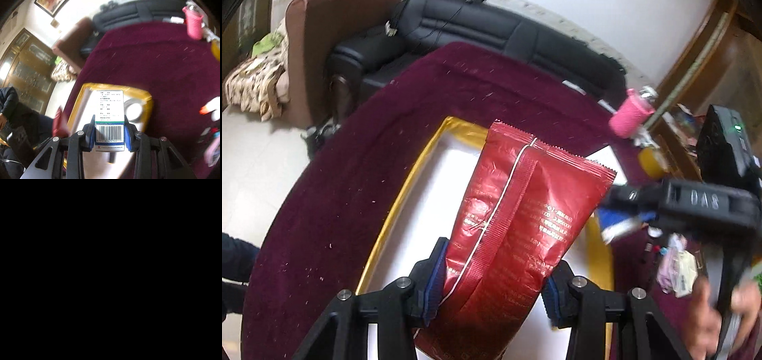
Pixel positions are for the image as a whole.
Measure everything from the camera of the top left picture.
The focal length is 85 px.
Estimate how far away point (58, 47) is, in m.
0.881
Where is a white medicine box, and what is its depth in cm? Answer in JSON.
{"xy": [110, 110], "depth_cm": 10.5}
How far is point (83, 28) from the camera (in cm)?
109.3
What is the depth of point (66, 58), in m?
1.086
